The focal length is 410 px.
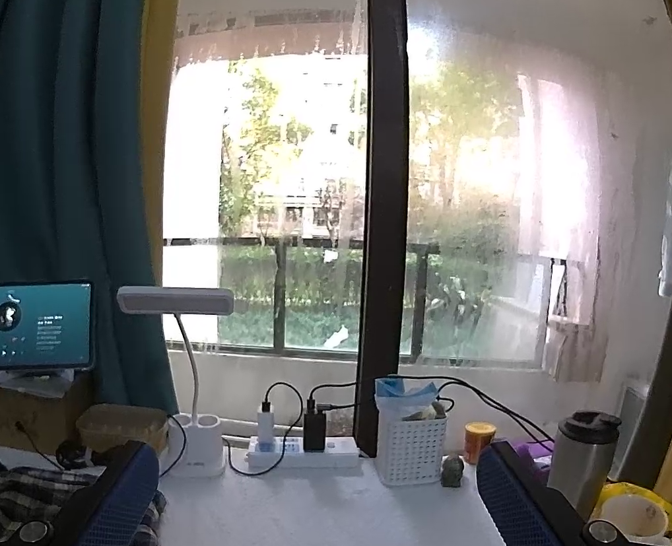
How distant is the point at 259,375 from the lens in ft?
2.529

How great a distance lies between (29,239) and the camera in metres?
0.659

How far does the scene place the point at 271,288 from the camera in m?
0.761

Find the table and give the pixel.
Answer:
(322, 541)

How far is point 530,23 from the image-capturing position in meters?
0.670

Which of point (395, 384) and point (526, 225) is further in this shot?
point (526, 225)

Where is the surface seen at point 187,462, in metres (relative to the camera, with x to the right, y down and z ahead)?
(-0.245, 0.306, 0.581)

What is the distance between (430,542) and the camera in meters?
0.428

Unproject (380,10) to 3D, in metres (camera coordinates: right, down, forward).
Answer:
(0.089, -0.509, 0.661)

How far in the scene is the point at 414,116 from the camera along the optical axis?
0.693m

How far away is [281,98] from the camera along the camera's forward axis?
73.3 cm

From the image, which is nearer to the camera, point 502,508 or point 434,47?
point 502,508

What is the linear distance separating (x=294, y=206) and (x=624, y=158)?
27.99 inches

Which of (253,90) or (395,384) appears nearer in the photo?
(395,384)

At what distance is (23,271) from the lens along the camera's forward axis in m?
0.664

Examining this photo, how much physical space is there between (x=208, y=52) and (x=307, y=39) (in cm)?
20.3

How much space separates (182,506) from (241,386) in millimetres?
315

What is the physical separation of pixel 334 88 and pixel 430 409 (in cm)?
60.1
